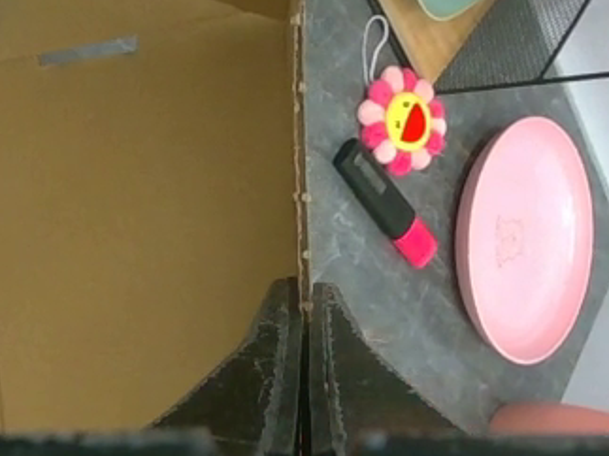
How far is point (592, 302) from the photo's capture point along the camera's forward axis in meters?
0.734

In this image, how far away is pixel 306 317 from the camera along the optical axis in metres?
0.123

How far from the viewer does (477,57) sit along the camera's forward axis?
509mm

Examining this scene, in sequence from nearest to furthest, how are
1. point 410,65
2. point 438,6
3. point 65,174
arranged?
point 65,174
point 438,6
point 410,65

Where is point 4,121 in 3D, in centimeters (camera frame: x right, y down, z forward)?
(-10.4, -3.7, 25.5)

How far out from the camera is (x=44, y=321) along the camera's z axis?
0.256m

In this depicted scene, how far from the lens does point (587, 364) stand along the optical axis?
74.8 centimetres

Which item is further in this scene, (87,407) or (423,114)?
(423,114)

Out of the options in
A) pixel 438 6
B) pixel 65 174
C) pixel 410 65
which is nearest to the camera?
pixel 65 174

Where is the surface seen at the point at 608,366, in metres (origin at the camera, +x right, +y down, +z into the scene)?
(0.303, 0.138, 0.735)

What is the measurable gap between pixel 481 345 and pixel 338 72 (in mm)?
261

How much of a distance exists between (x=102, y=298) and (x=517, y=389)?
487 mm

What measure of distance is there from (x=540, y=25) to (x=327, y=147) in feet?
0.588

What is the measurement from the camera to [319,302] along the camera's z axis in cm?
13.0

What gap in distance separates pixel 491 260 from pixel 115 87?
43.6 centimetres

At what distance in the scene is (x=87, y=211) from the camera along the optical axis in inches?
8.87

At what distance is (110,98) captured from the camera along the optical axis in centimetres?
20.9

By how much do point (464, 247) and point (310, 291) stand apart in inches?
16.49

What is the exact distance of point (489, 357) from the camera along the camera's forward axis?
59.9 cm

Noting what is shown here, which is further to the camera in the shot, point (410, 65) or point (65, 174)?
point (410, 65)

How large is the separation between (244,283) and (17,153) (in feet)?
0.370

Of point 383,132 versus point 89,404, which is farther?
point 383,132

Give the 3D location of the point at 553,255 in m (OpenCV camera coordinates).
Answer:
(0.219, 0.024, 0.646)
